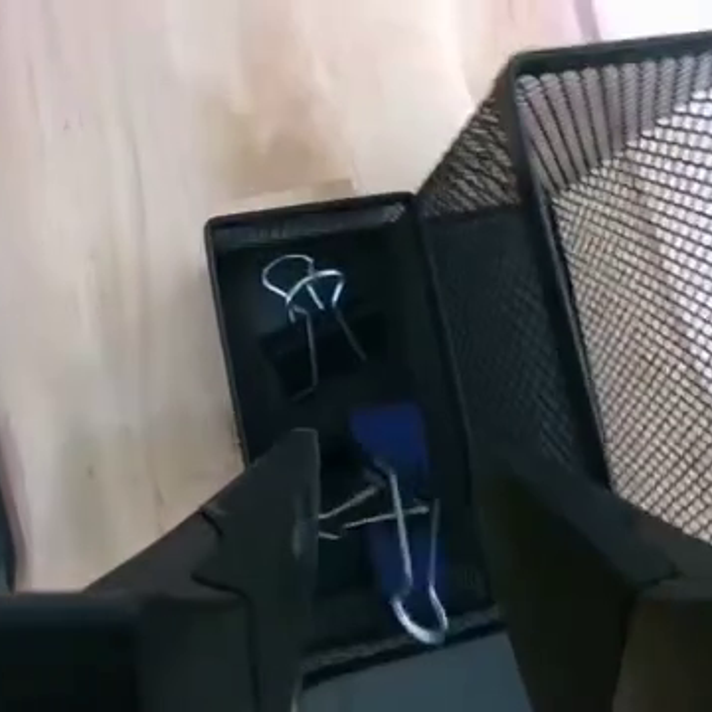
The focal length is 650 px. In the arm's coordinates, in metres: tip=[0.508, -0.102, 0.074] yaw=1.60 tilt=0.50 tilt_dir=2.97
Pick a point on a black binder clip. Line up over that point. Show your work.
Black binder clip: at (309, 321)
Spot straight below the gripper: (356, 454)
Error right in the picture ≈ -0.015 m
Error up in the picture ≈ 0.037 m
Picture right, in the arm's axes = (cos(yaw), sin(yaw)) = (cos(1.60), sin(1.60)) = (-0.029, 1.000)
Picture up, in the arm's axes = (-sin(yaw), cos(yaw)) = (-1.000, -0.029)
Move = error right × picture right + error up × picture up = -0.015 × (-0.029, 1.000) + 0.037 × (-1.000, -0.029) = (-0.037, -0.016) m
New position = tip + move = (0.508, -0.102) + (-0.037, -0.016) = (0.471, -0.118) m
Length of the move = √((-0.037)² + (-0.016)²) = 0.040 m
Lined up before moving (within 0.02 m)? 0.040 ≥ 0.02, so no
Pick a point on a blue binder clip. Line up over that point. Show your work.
Blue binder clip: at (390, 519)
Spot straight below the gripper: (356, 454)
Error right in the picture ≈ 0.009 m
Error up in the picture ≈ -0.018 m
Picture right, in the arm's axes = (cos(yaw), sin(yaw)) = (cos(1.60), sin(1.60)) = (-0.029, 1.000)
Picture up, in the arm's axes = (-sin(yaw), cos(yaw)) = (-1.000, -0.029)
Move = error right × picture right + error up × picture up = 0.009 × (-0.029, 1.000) + (-0.018) × (-1.000, -0.029) = (0.018, 0.010) m
New position = tip + move = (0.508, -0.102) + (0.018, 0.010) = (0.526, -0.092) m
Length of the move = √(0.018² + 0.010²) = 0.021 m
Lined up before moving (within 0.02 m)? 0.021 ≥ 0.02, so no
